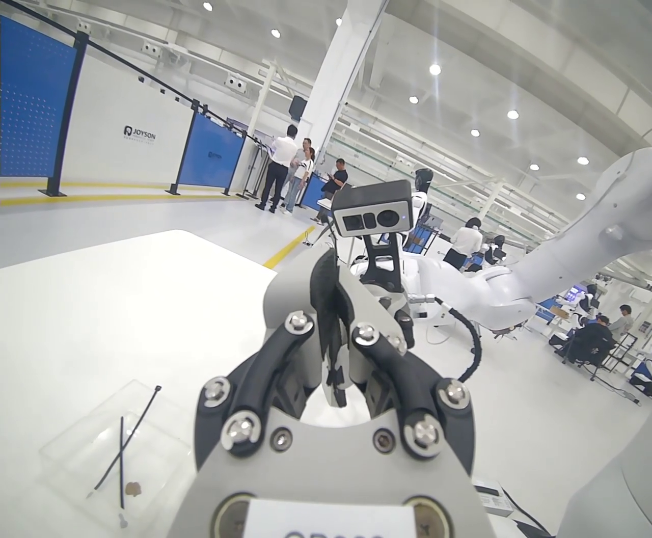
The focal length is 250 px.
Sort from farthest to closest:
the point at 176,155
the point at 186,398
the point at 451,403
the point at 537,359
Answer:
the point at 537,359, the point at 176,155, the point at 186,398, the point at 451,403

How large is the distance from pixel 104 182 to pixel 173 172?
89.7cm

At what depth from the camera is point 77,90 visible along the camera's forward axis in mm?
1565

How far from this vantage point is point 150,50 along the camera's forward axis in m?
3.824

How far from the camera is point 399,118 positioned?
5.076 meters

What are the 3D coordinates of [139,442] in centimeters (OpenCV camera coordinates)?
(-18.7, 17.0, 22.3)

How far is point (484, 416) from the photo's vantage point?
164.8cm

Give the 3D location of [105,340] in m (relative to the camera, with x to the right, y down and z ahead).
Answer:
(-0.295, 0.093, 0.301)

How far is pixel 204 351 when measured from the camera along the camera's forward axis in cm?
35.9

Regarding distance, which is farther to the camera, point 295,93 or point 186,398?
point 295,93

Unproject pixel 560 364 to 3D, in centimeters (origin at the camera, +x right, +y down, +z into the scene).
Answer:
(339.9, 141.5, 338.4)

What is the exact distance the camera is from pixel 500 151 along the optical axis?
4.908 m

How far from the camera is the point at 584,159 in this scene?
441.9cm

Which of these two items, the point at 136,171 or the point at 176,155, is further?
the point at 176,155

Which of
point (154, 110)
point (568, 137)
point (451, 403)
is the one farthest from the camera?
point (568, 137)

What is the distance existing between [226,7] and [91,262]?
5.718m

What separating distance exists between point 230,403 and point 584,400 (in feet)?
13.600

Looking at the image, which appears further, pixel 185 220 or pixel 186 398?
pixel 185 220

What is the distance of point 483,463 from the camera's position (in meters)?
1.261

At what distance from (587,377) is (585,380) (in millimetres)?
254

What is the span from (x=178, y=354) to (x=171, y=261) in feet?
0.936

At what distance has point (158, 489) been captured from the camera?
0.197 m

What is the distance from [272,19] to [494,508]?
20.106 feet
